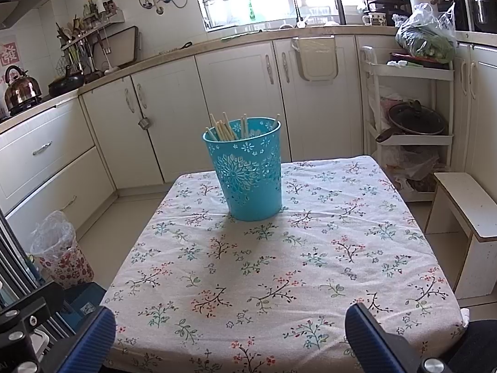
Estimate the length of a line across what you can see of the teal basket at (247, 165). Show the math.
Real size ≈ 10.9 cm
Edges: (218, 180), (280, 161)
Size in the image = √((280 − 218)² + (180 − 161)²) = 65 px
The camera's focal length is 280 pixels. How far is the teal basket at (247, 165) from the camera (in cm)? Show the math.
Distance = focal length × real size ÷ size in the image = 280 × 10.9 ÷ 65 = 47.0 cm
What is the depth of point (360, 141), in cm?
122.6
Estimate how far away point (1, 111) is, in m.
1.169
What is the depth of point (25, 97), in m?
1.176
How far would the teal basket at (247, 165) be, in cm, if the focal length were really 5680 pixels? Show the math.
Distance = focal length × real size ÷ size in the image = 5680 × 10.9 ÷ 65 = 952.5 cm
